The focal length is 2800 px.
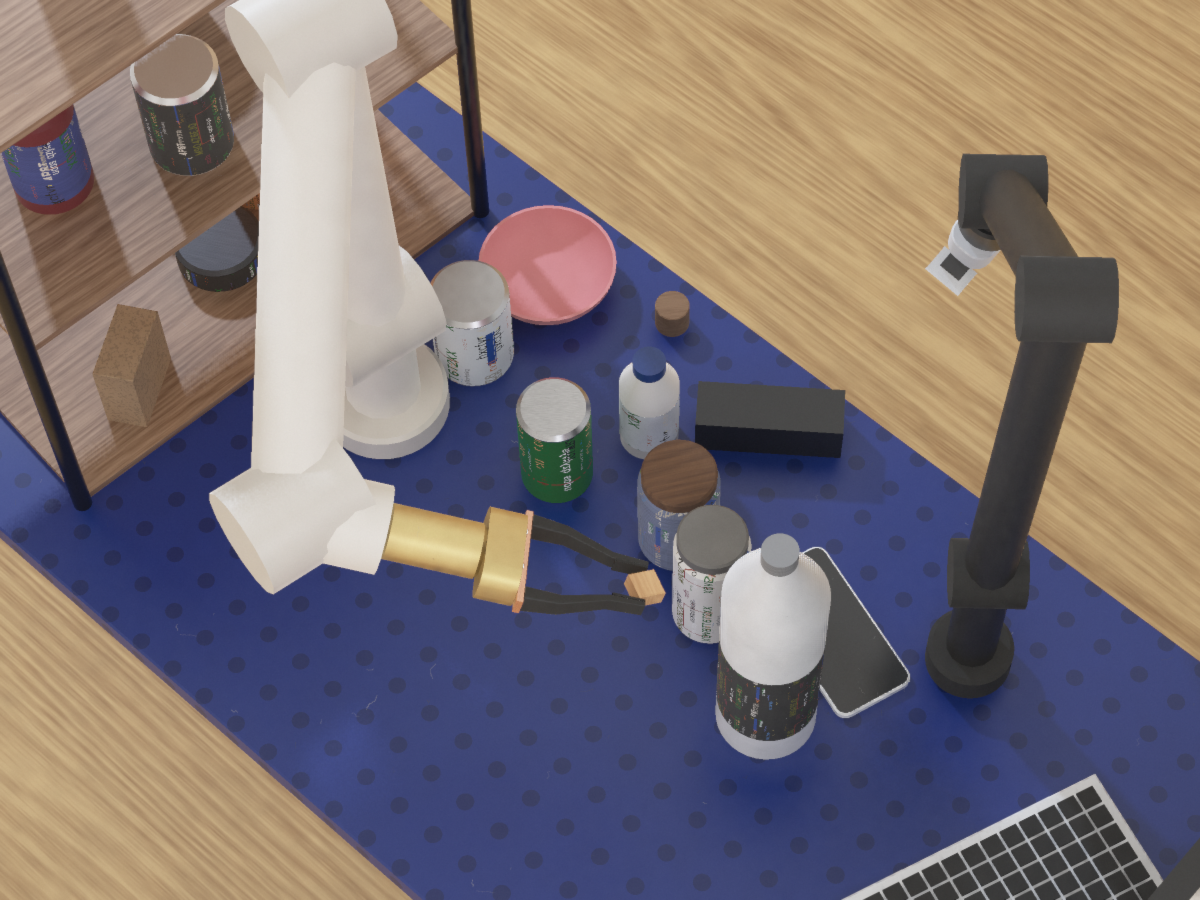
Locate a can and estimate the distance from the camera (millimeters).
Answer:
[183, 106], 2326 millimeters

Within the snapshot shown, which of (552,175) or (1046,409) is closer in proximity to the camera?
(1046,409)

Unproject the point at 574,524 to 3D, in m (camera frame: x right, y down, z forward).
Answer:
(-0.023, 0.068, 2.547)

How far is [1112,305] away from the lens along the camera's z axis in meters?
1.854

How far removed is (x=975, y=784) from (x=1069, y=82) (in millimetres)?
1753

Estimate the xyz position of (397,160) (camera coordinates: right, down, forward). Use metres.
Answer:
(-0.198, -0.283, 2.736)

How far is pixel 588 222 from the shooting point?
2669 millimetres

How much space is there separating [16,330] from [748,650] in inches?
25.59

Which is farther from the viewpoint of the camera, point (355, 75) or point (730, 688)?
point (730, 688)

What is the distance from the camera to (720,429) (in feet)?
8.359

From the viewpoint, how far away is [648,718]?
96.54 inches

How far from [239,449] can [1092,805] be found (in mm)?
836

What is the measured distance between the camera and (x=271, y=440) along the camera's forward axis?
2.126 m

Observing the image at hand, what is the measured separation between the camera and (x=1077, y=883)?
2.354 m

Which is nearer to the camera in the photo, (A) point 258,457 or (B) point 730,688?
(A) point 258,457

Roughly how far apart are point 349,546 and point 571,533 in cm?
18.3

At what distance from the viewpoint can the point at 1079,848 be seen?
2.369 metres

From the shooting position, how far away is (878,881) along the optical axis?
7.752ft
